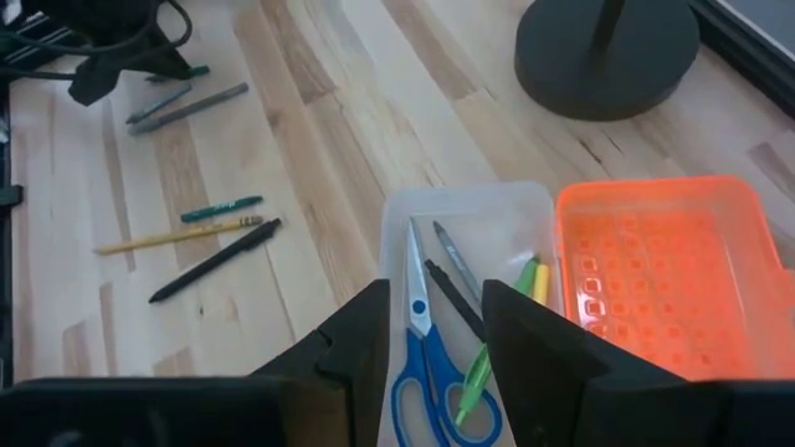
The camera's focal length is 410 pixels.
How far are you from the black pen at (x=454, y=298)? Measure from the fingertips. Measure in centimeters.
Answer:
21.4
